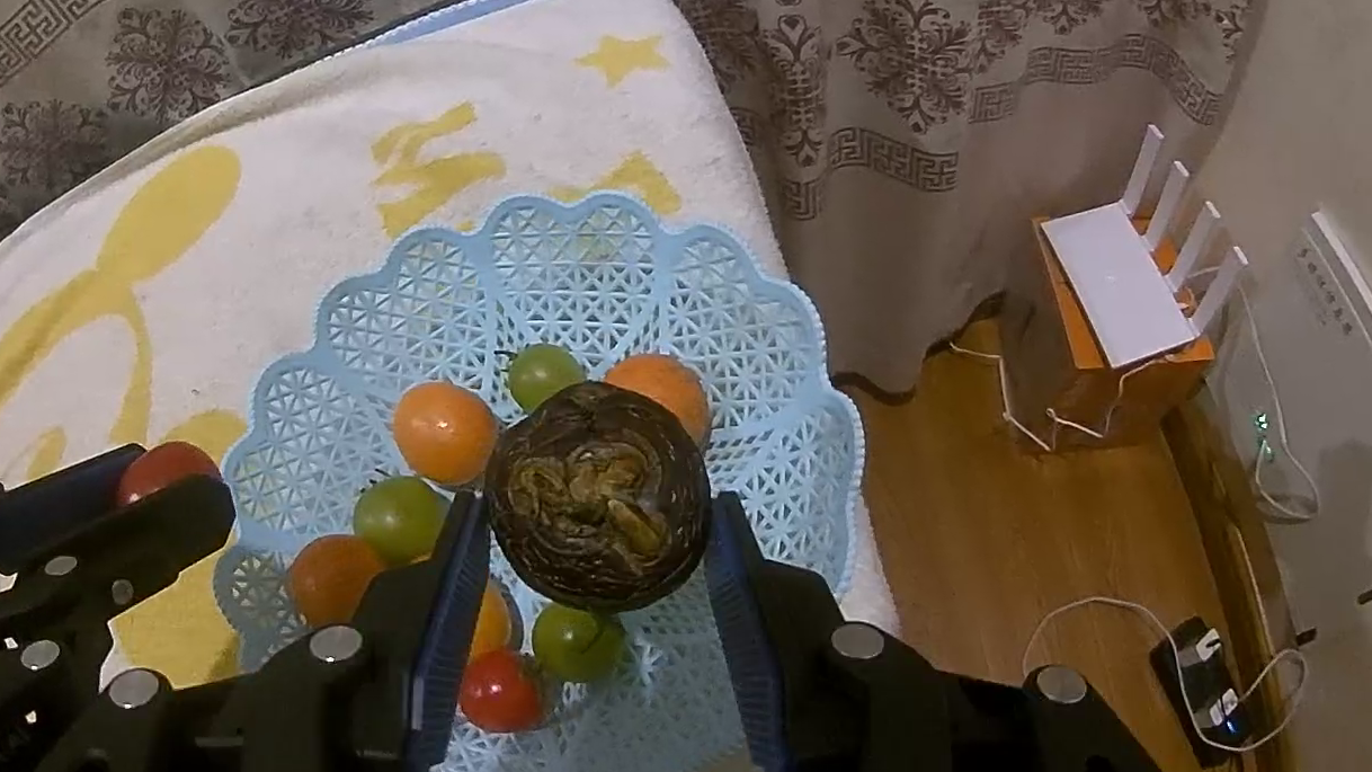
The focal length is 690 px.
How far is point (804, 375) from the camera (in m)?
0.20
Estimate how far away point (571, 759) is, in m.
0.17
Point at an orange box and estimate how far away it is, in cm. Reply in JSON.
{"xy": [1058, 371], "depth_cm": 72.6}
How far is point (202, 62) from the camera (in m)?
0.52
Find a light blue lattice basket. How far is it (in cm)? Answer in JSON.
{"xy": [595, 275], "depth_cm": 26.1}
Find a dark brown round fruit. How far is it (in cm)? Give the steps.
Pixel: (595, 488)
Edge pixels: (538, 406), (663, 595)
Apparent span = √((663 − 538)² + (595 − 406)²) = 227 px
Real span ≈ 3.8 cm
Depth = focal length × real span ÷ apparent span = 690 × 3.8 ÷ 227 = 11.6 cm
